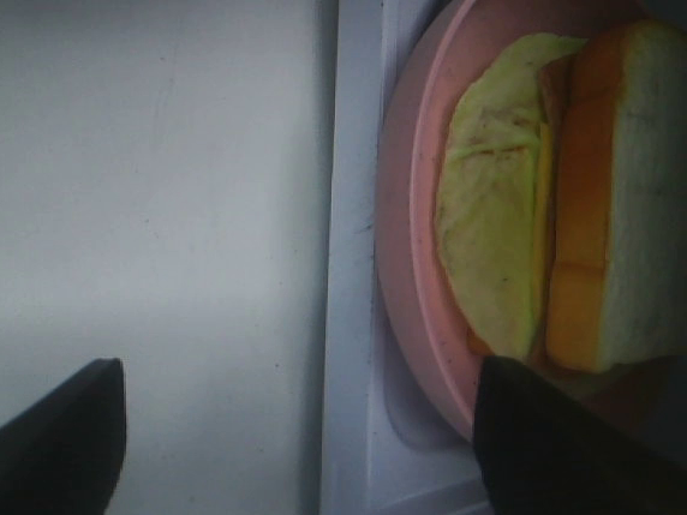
| the sandwich at pixel (543, 221) offset from the gripper tips along pointing direction (inches) | 5 |
| the sandwich at pixel (543, 221) horizontal side vs hand | right |
